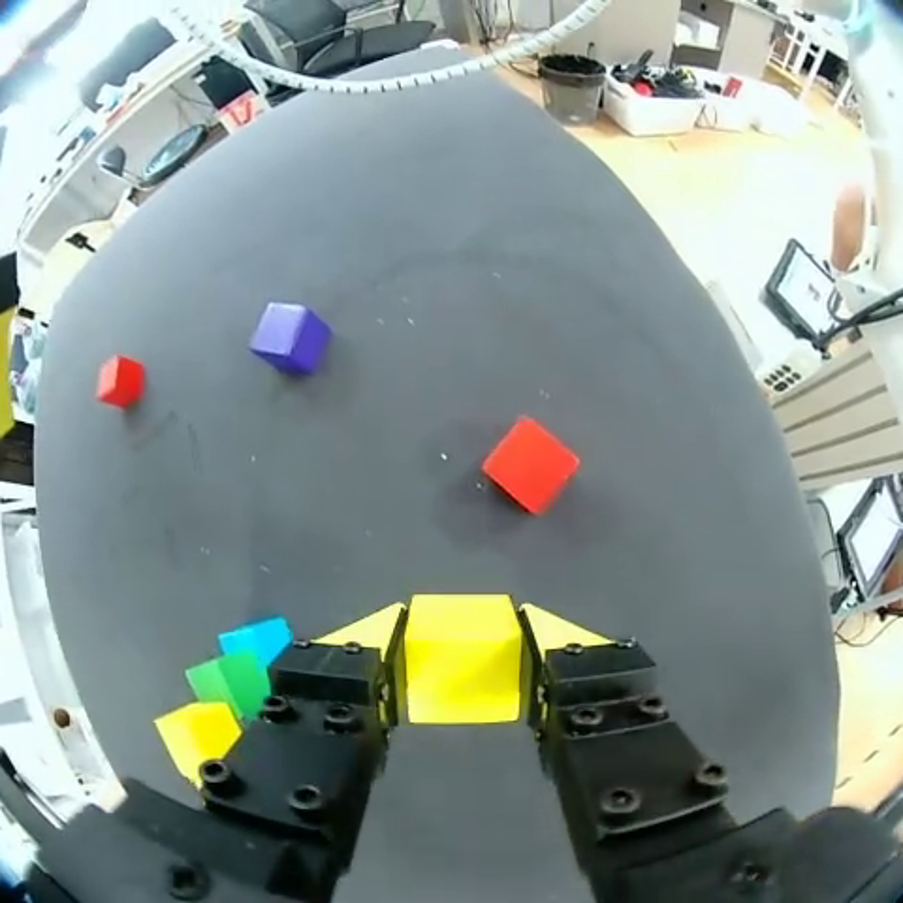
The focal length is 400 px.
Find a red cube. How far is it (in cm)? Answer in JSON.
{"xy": [533, 465], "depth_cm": 16.2}
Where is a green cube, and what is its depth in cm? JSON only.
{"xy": [232, 678], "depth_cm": 14.3}
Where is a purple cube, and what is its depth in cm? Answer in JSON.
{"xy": [290, 337], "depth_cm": 19.0}
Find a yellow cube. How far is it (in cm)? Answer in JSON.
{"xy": [463, 638], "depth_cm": 9.3}
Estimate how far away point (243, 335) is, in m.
0.234
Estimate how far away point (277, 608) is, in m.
0.201
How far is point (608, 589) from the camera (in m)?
0.177
